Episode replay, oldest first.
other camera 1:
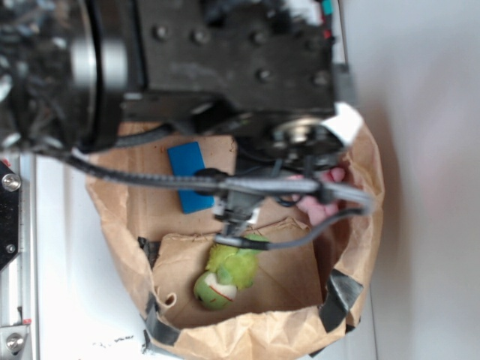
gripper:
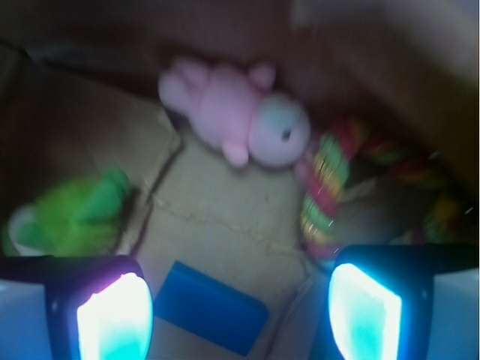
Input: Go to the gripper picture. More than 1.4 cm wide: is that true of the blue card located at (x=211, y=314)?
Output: Yep
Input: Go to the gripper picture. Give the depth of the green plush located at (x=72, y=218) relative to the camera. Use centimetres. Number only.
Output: 11.0
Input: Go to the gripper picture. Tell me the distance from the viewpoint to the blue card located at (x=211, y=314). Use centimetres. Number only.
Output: 14.0
